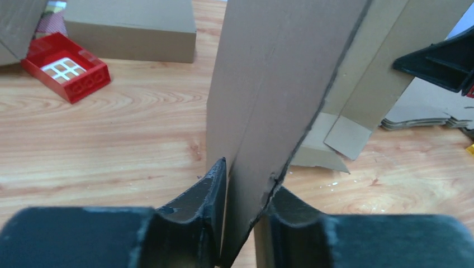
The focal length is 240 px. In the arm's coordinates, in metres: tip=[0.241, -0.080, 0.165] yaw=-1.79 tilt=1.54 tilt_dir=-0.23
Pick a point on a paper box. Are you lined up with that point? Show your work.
Paper box: pixel (138, 30)
Where the gripper would land if lowered vertically: (239, 164)
Offset right in the picture ≈ -0.133 m
Offset up in the picture ≈ 0.262 m
Picture right, in the arm's axes = (cos(yaw), sin(yaw)) = (cos(-1.79), sin(-1.79)) = (-0.217, -0.976)
Picture up, in the arm's axes = (-sin(yaw), cos(yaw)) = (0.976, -0.217)
Move = offset right × picture right + offset up × picture up = -0.133 × (-0.217, -0.976) + 0.262 × (0.976, -0.217) = (0.285, 0.073) m
New position = tip + move = (0.241, -0.080) + (0.285, 0.073) = (0.526, -0.007) m
Distance to move = √(0.285² + 0.073²) = 0.294 m
Lined up (within 0.02 m)? 0.294 ≥ 0.02, so no
